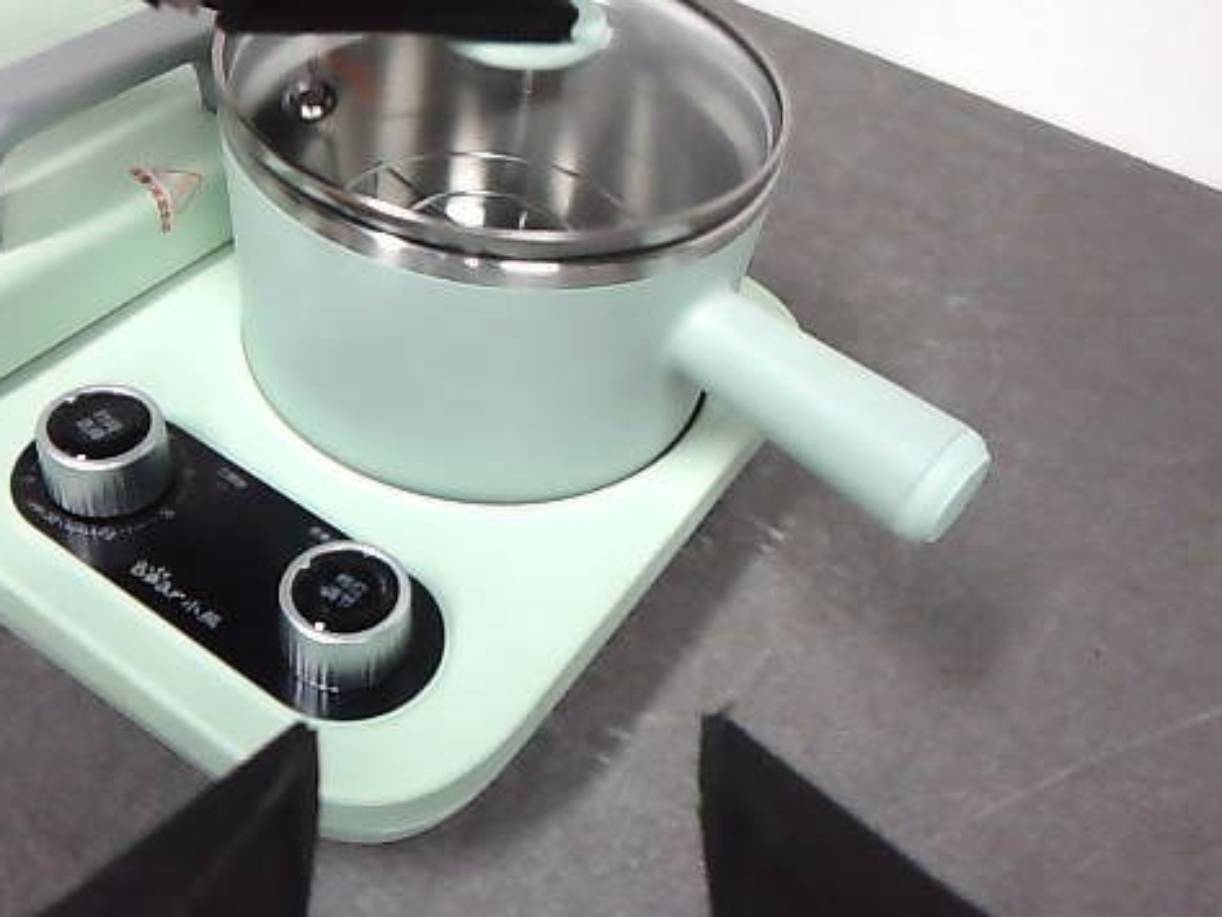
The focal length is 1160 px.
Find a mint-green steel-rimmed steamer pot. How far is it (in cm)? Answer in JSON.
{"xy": [499, 238], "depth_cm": 27.2}
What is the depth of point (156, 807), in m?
0.321
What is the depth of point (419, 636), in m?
0.301
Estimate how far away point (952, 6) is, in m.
0.646
